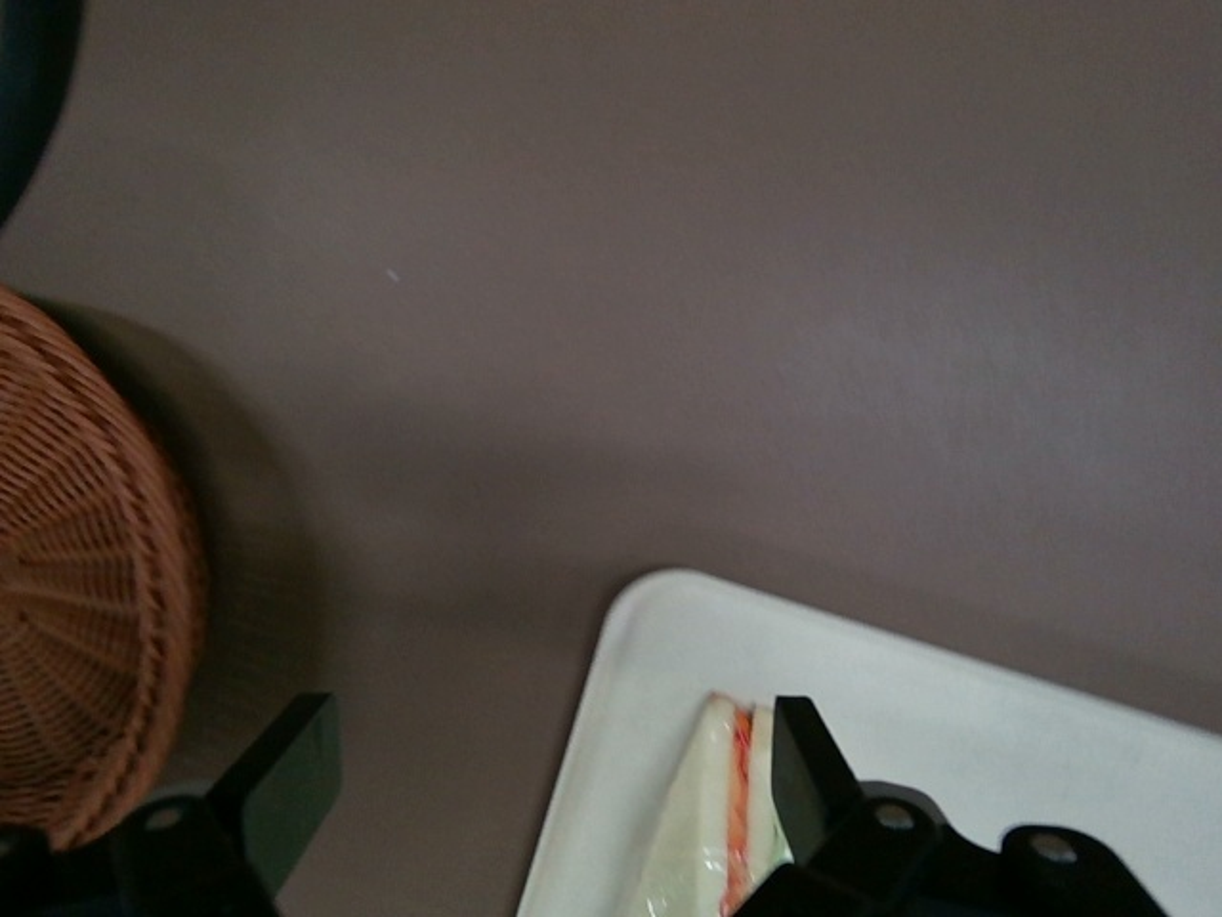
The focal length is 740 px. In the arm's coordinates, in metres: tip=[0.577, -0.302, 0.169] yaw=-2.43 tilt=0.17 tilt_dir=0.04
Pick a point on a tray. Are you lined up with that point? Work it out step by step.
Tray: at (917, 707)
Going straight down, the gripper lands at: (636, 562)
Gap right in the picture ≈ 0.122 m
Gap up in the picture ≈ -0.063 m
Picture right, in the arm's axes = (cos(yaw), sin(yaw)) = (cos(-2.43), sin(-2.43)) = (-0.757, -0.653)
Picture up, in the arm's axes = (-sin(yaw), cos(yaw)) = (0.653, -0.757)
Move = gap right · picture right + gap up · picture up = 0.122 · (-0.757, -0.653) + (-0.063) · (0.653, -0.757) = (-0.133, -0.032) m
Target = tip + move = (0.577, -0.302) + (-0.133, -0.032) = (0.444, -0.334) m
Distance to move = √((-0.133)² + (-0.032)²) = 0.137 m
Lined up (within 0.02 m)? 0.137 ≥ 0.02, so no
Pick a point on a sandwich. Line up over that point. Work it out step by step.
Sandwich: at (718, 824)
Going straight down, the gripper lands at: (636, 562)
Gap right in the picture ≈ 0.036 m
Gap up in the picture ≈ -0.119 m
Picture right, in the arm's axes = (cos(yaw), sin(yaw)) = (cos(-2.43), sin(-2.43)) = (-0.757, -0.653)
Picture up, in the arm's axes = (-sin(yaw), cos(yaw)) = (0.653, -0.757)
Move = gap right · picture right + gap up · picture up = 0.036 · (-0.757, -0.653) + (-0.119) · (0.653, -0.757) = (-0.105, 0.067) m
Target = tip + move = (0.577, -0.302) + (-0.105, 0.067) = (0.472, -0.235) m
Distance to move = √((-0.105)² + 0.067²) = 0.125 m
Already lined up (within 0.02 m)? 0.125 ≥ 0.02, so no
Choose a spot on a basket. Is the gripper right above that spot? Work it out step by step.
Basket: at (77, 595)
Going straight down, the gripper lands at: (636, 562)
Gap right in the picture ≈ -0.262 m
Gap up in the picture ≈ -0.014 m
Picture right, in the arm's axes = (cos(yaw), sin(yaw)) = (cos(-2.43), sin(-2.43)) = (-0.757, -0.653)
Picture up, in the arm's axes = (-sin(yaw), cos(yaw)) = (0.653, -0.757)
Move = gap right · picture right + gap up · picture up = -0.262 · (-0.757, -0.653) + (-0.014) · (0.653, -0.757) = (0.189, 0.182) m
Target = tip + move = (0.577, -0.302) + (0.189, 0.182) = (0.766, -0.120) m
Distance to move = √(0.189² + 0.182²) = 0.262 m
Lined up (within 0.02 m)? 0.262 ≥ 0.02, so no
